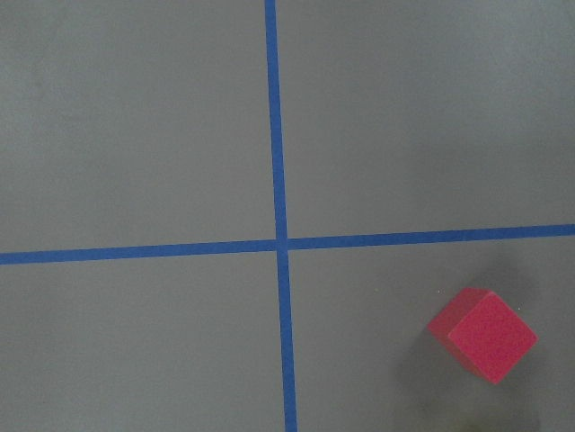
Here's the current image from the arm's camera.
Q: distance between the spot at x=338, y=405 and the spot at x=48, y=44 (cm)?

41.5 centimeters

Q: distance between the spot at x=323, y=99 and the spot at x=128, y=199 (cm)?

19.6 centimeters

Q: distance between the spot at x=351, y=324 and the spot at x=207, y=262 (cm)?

13.7 centimeters

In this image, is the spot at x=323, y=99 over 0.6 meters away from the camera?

no

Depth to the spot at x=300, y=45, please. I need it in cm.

38.3 centimeters

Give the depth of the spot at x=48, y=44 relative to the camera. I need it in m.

0.385 meters

